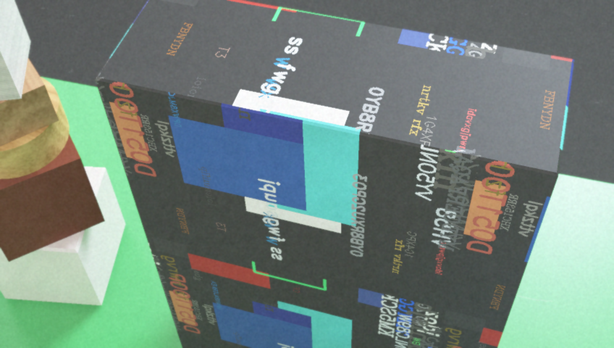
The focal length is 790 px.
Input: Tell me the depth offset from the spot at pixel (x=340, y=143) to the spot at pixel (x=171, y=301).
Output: 13.7 centimetres
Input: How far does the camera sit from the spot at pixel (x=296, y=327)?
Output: 39.1 centimetres
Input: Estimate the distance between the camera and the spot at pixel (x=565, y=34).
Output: 153.8 centimetres
